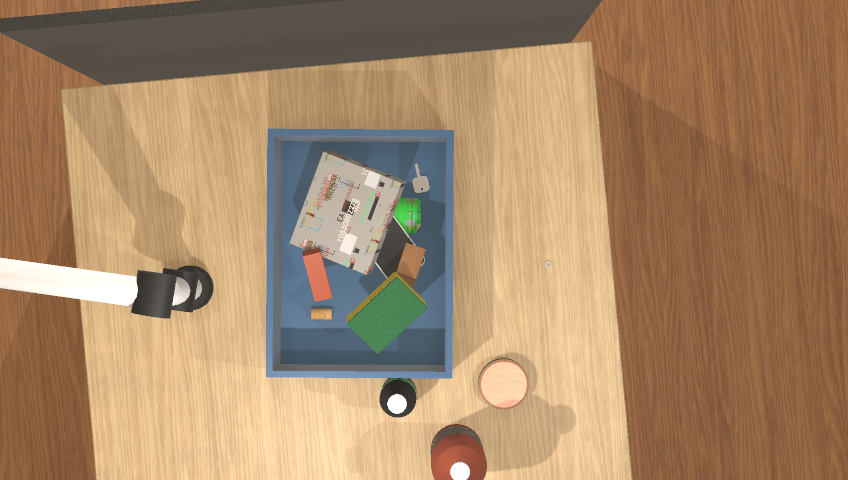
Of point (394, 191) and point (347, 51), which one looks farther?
point (347, 51)

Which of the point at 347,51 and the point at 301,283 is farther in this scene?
the point at 347,51

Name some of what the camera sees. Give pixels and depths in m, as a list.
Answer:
- box [347, 211]: 3.044 m
- bottle [398, 397]: 2.954 m

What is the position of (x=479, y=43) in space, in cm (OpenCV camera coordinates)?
(10.6, -37.4, 357.3)

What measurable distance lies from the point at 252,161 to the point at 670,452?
1.244 metres

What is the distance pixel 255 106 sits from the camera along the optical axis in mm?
3186

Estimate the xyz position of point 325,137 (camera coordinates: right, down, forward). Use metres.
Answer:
(-0.161, -0.168, 3.067)

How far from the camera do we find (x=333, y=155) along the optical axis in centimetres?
304.1

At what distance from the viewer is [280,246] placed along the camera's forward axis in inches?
124.69

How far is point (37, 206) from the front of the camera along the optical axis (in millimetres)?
3934

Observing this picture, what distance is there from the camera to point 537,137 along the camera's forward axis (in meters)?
3.186

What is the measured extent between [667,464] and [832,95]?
84.8 centimetres

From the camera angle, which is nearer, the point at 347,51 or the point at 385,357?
the point at 385,357

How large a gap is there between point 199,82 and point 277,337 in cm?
45.7

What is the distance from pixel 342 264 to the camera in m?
3.054

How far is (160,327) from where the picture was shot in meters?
3.185

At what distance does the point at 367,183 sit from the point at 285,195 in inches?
8.17

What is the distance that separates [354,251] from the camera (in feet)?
10.001
